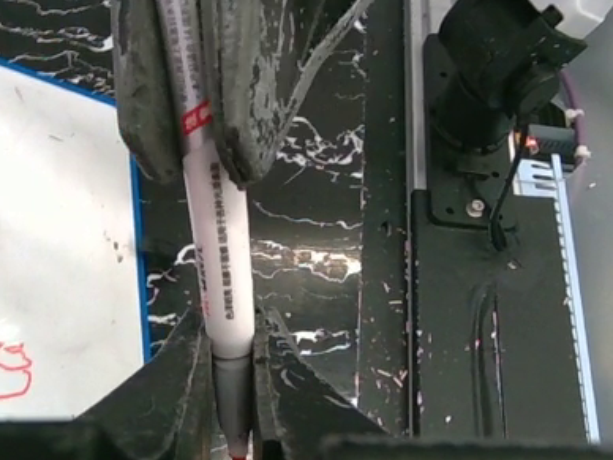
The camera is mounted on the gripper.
- In this picture, how far from the camera is pixel <128, 43> (cm)? Reply in plain English.
- 9.4 centimetres from the camera.
- I need to know if pixel <206, 383> is closer than 7 centimetres to the camera.
- No.
- Of pixel <248, 40> and pixel <297, 131>, is the latter farther from the camera?
- Yes.
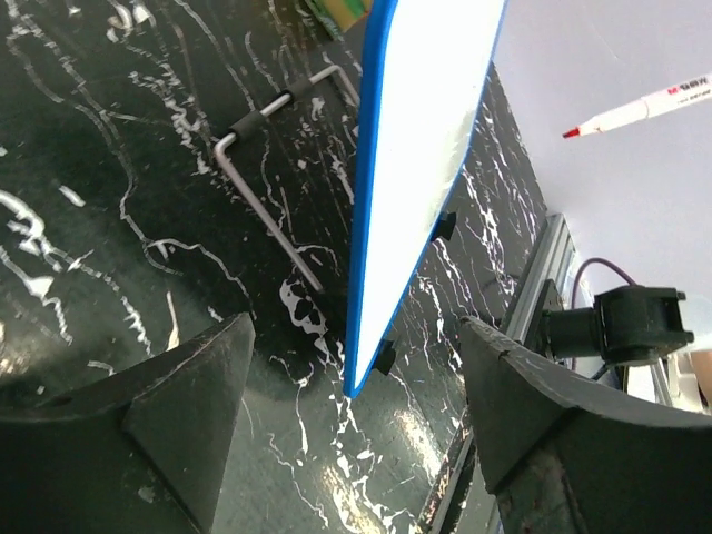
- In this picture, how far from the camera is pixel <493, 210> (cm)? Reply in plain English.
- 53.8 centimetres from the camera.
- I need to know if pixel <89, 178> is closer than 8 centimetres to the camera.
- No.
- Of pixel <522, 366> and pixel <416, 402>, is the latter farther from the camera?
- Yes.
